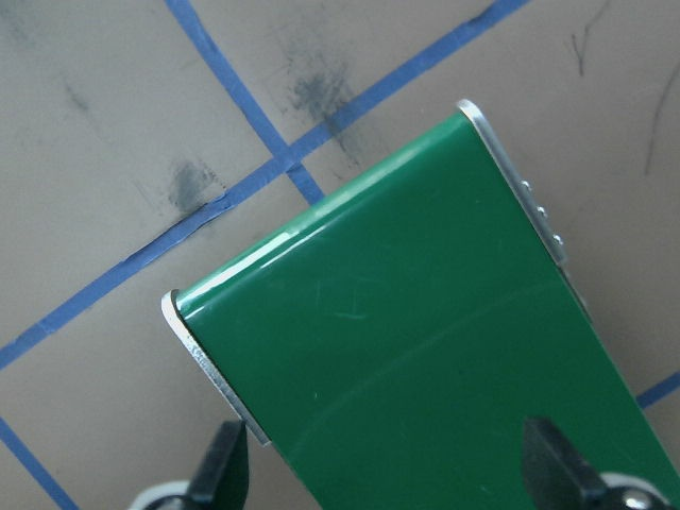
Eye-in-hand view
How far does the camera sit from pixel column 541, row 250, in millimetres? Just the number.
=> 212
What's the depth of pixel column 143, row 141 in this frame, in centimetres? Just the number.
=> 27.3
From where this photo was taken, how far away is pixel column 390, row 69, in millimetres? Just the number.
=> 268
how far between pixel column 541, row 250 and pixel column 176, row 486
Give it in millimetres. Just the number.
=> 256
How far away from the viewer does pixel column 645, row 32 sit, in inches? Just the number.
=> 10.5
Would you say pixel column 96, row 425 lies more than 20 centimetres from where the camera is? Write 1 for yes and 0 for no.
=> 1
